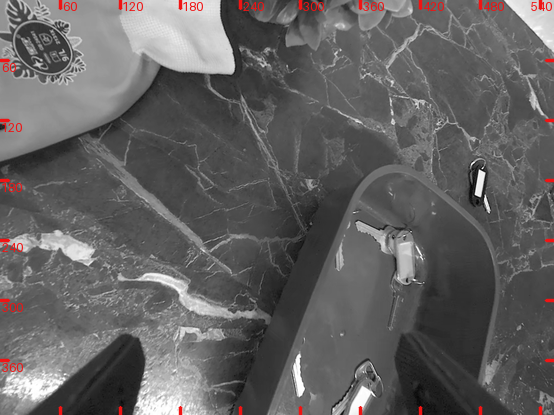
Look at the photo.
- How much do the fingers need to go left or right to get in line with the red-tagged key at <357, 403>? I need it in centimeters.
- 7.5 centimeters to the right
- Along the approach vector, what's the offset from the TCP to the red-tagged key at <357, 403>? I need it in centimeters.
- 7.3 centimeters
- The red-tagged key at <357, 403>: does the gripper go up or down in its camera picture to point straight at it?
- Down
